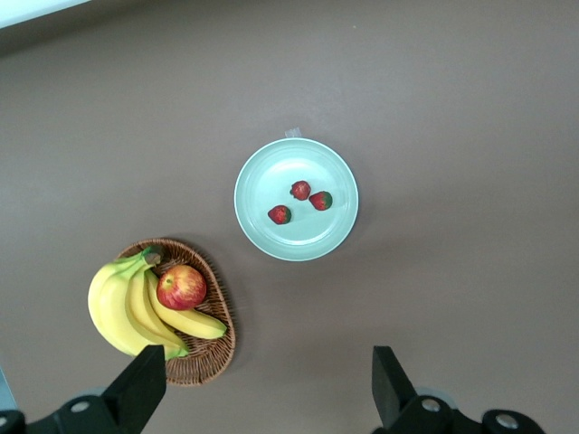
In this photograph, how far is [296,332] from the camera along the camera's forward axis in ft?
2.055

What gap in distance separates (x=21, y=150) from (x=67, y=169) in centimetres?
9.0

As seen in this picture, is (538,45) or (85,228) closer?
(538,45)

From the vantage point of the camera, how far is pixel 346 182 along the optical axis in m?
0.556

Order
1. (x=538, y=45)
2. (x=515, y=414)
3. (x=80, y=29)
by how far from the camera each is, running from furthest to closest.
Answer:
(x=80, y=29) → (x=538, y=45) → (x=515, y=414)

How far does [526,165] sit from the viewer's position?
1.766ft

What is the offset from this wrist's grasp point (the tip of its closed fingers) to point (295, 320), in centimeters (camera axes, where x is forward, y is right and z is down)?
(45.8, 1.6, 11.5)

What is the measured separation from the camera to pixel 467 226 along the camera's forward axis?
563 mm

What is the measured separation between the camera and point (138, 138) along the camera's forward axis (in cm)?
59.0

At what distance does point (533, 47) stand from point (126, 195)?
68.3 centimetres

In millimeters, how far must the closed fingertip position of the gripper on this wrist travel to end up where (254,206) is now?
429

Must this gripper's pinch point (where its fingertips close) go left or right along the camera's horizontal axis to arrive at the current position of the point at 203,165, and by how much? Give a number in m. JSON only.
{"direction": "left", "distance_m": 0.139}

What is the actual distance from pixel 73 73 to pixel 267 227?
1.358ft

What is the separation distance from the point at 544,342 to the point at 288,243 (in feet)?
1.518

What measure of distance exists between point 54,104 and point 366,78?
524 millimetres

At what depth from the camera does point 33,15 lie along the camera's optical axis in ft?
1.869

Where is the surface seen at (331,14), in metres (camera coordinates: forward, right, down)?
(0.526, 0.059, -0.311)

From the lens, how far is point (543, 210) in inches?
21.56

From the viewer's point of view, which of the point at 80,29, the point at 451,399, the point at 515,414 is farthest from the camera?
the point at 451,399

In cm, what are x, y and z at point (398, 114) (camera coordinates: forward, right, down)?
(54.3, 16.5, -16.6)

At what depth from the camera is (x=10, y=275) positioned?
0.662 meters

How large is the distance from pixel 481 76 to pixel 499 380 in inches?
20.00

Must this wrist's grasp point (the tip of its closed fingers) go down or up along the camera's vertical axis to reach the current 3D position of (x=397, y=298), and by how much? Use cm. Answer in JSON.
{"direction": "down", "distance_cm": 7.1}

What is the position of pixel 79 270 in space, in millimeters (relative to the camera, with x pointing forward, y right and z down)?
(646, -396, 93)

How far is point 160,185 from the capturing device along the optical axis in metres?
0.601

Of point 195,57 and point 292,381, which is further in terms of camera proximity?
point 292,381

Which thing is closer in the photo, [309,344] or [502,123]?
[502,123]
